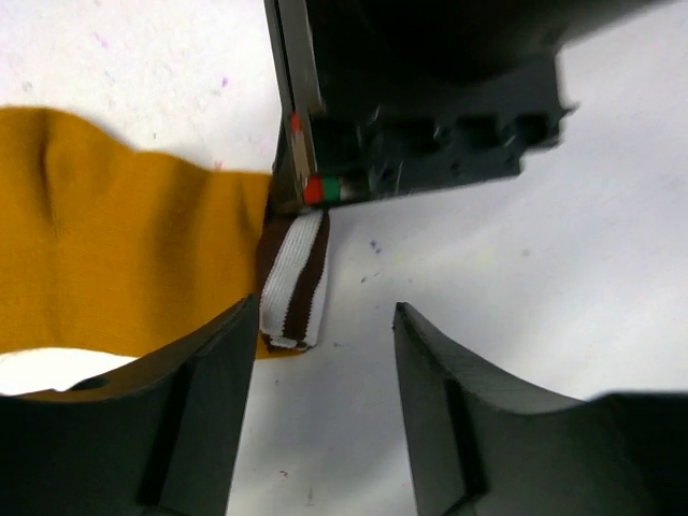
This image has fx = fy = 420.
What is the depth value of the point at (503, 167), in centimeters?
10.8
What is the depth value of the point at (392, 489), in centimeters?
17.7
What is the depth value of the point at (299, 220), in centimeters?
16.2
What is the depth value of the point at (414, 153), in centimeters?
9.4
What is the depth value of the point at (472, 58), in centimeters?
8.0
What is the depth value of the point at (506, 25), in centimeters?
6.9
